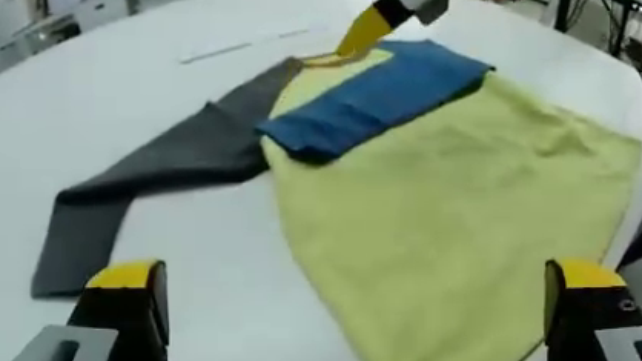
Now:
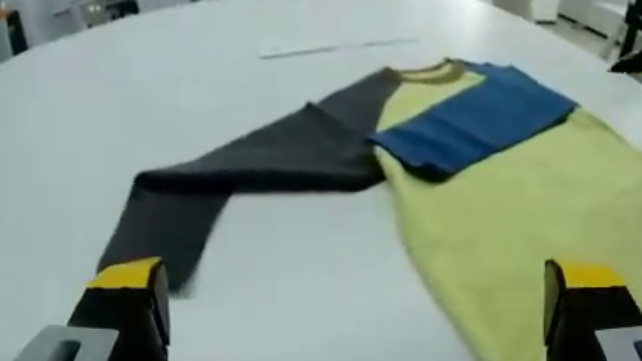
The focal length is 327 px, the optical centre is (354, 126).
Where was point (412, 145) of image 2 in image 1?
[299, 130]
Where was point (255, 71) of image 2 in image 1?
[168, 79]
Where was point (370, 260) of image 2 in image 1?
[250, 249]
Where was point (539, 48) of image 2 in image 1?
[468, 20]
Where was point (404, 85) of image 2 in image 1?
[304, 71]
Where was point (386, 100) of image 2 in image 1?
[282, 89]
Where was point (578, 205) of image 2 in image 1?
[489, 173]
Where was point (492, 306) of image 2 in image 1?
[376, 291]
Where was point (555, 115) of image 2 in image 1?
[463, 83]
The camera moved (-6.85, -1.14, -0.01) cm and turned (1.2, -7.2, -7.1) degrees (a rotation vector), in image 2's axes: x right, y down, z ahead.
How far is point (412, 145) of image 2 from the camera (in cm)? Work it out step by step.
Same point in image 1: (299, 130)
Lens distortion: small
Without the rotation = (299, 130) rotated by (-1.2, 7.2, 7.1) degrees = (340, 133)
Disparity in x = 340 - 412 = -72 px
Pixels from centre = 340 - 354 = -14 px
Depth = (focal length · move right - pixels from centre · move ahead) / disparity = (327 · (-6.85) - (-14) · (-0.01)) / (-72) = (-2239.95 - 0.14) / (-72) = -2240.09 / (-72) = 31.1 cm
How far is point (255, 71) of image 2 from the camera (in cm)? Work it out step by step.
Same point in image 1: (168, 79)
Lens distortion: too large to triangulate
Depth by eye ≈ 46.8 cm
